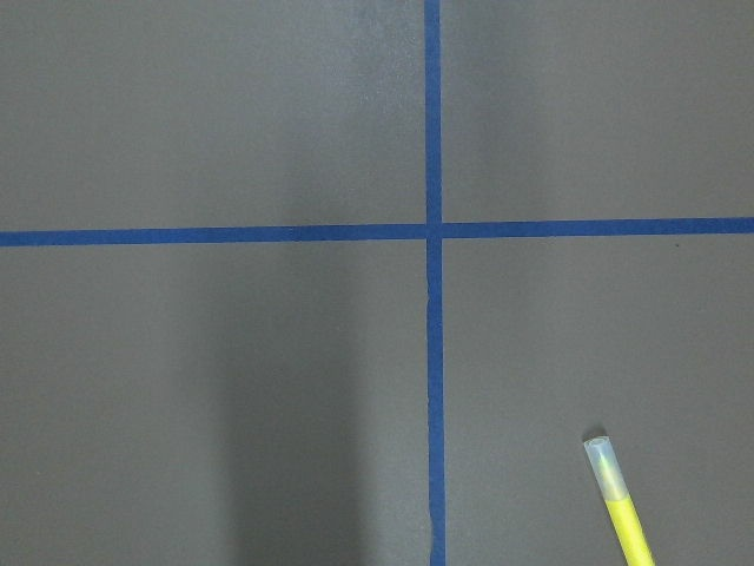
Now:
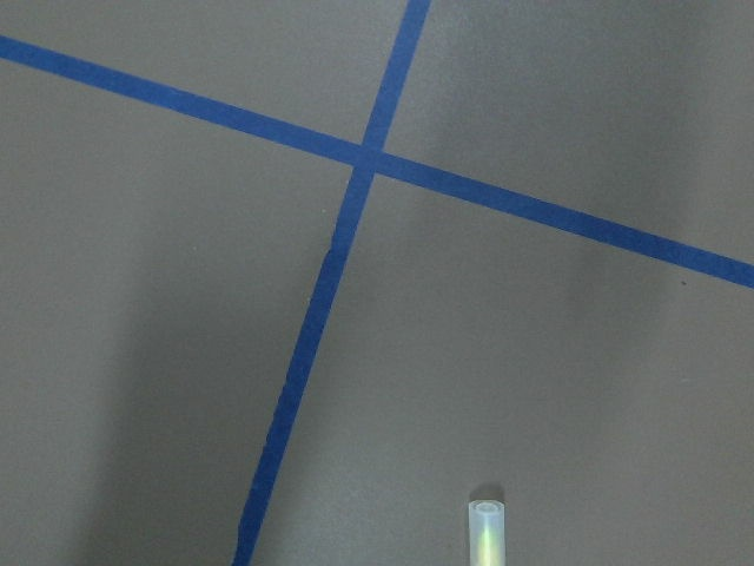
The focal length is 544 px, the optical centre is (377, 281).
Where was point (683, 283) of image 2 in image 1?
[678, 243]
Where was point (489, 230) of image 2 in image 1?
[532, 251]
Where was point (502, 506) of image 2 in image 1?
[607, 438]
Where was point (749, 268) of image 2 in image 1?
[720, 218]
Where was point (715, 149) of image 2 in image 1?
[667, 146]
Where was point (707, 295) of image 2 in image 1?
[697, 246]
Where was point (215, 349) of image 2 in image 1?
[372, 393]
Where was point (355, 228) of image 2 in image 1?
[440, 280]
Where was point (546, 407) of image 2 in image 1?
[613, 359]
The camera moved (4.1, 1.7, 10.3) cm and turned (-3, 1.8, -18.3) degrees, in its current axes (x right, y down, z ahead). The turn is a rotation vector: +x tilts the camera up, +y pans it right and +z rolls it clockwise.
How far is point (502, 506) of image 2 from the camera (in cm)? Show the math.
Match in image 1: (607, 438)
Lens distortion: small
With the camera's turn undone = (607, 438) rotated by (3, -1.8, 18.3) degrees = (529, 466)
Disparity in y = 466 − 506 = -40 px
Pixels from centre = 466 − 281 = 185 px
Depth = (focal length × move down − pixels from centre × move ahead) / disparity = (544 × 1.7 − 185 × 10.3) / (-40) = (924.8 − 1905.5) / (-40) = -980.7 / (-40) = 24.5 cm
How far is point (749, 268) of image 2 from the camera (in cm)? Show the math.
Match in image 1: (720, 218)
Lens distortion: small
With the camera's turn undone = (720, 218) rotated by (3, -1.8, 18.3) degrees = (704, 298)
Disparity in x = 704 − 749 = -45 px
Pixels from centre = 704 − 377 = 327 px
Depth = (focal length × move right − pixels from centre × move ahead) / disparity = (544 × 4.1 − 327 × 10.3) / (-45) = (2230.4 − 3368.1) / (-45) = -1137.7 / (-45) = 25.3 cm
